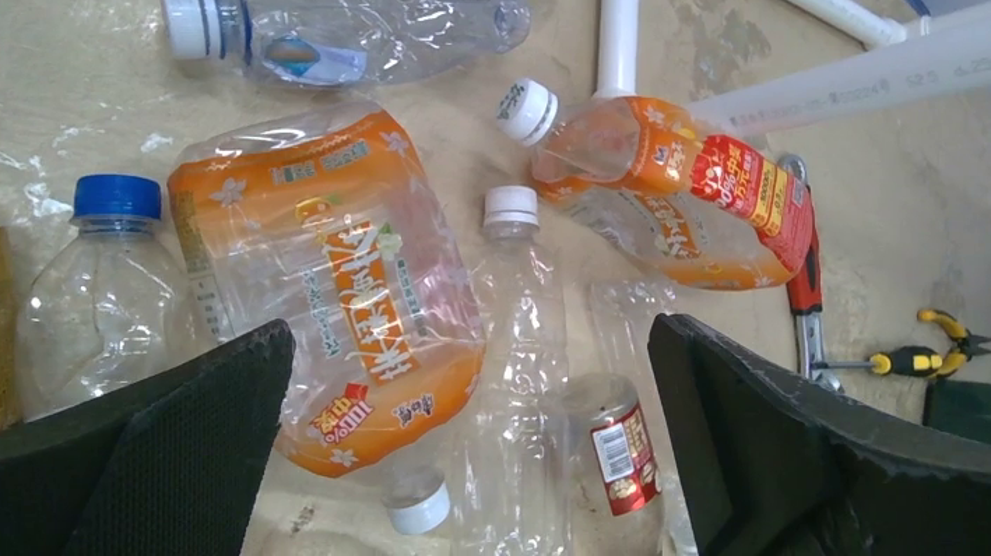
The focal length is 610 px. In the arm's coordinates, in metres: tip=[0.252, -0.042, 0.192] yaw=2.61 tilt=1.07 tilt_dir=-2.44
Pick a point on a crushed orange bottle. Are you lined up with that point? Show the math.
Crushed orange bottle: pixel (331, 277)
Spot straight below the gripper: (343, 314)
Error right in the image: about -0.006 m
Error up in the image: about 0.015 m
Image right, in the arm's axes = (cos(yaw), sin(yaw)) = (cos(2.61), sin(2.61)) = (-0.862, 0.507)
Image up, in the arm's axes = (-sin(yaw), cos(yaw)) = (-0.507, -0.862)
Move = error right * image right + error up * image up = -0.006 * (-0.862, 0.507) + 0.015 * (-0.507, -0.862) = (-0.002, -0.016) m
New position = tip + move = (0.252, -0.042) + (-0.002, -0.016) = (0.250, -0.058) m
Distance to move = sqrt((-0.002)^2 + (-0.016)^2) = 0.016 m
Lined up (within 0.02 m)? 0.016 < 0.02, so yes
